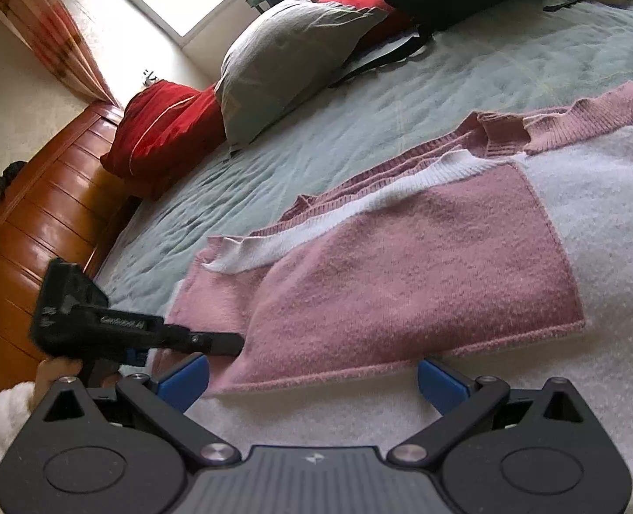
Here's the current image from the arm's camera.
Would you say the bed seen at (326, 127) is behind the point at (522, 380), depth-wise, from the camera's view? yes
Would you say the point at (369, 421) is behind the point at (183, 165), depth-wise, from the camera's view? no
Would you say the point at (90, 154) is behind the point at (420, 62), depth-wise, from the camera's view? yes
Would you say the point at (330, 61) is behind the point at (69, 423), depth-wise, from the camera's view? yes
